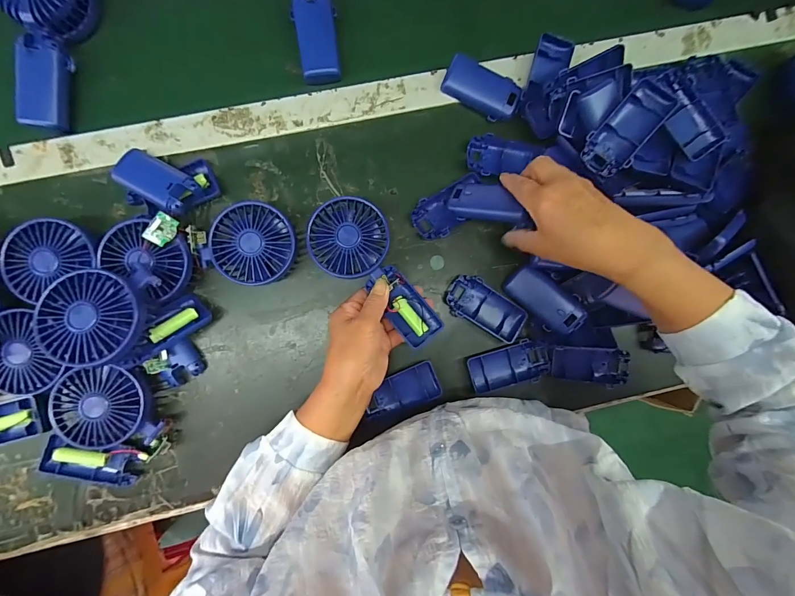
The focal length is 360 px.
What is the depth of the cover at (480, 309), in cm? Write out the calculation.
Edge pixels: (447, 286), (523, 328)
Physical span ≈ 10.3 cm
Span in the image = √((523 - 447)² + (328 - 286)²) = 87 px
Distance from the camera = focal length · physical span / span in the image = 360 · 10.3 / 87 = 42.6 cm
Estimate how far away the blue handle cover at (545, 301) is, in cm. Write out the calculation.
Edge pixels: (513, 272), (579, 327)
Physical span ≈ 10.0 cm
Span in the image = √((579 - 513)² + (327 - 272)²) = 86 px
Distance from the camera = focal length · physical span / span in the image = 360 · 10.0 / 86 = 41.9 cm
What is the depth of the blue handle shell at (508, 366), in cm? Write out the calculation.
Edge pixels: (469, 376), (548, 354)
Physical span ≈ 10.0 cm
Span in the image = √((548 - 469)² + (376 - 354)²) = 82 px
Distance from the camera = focal length · physical span / span in the image = 360 · 10.0 / 82 = 43.9 cm
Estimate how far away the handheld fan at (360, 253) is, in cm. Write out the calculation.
Edge pixels: (330, 199), (415, 347)
Physical span ≈ 18.7 cm
Span in the image = √((415 - 330)² + (347 - 199)²) = 171 px
Distance from the camera = focal length · physical span / span in the image = 360 · 18.7 / 171 = 39.4 cm
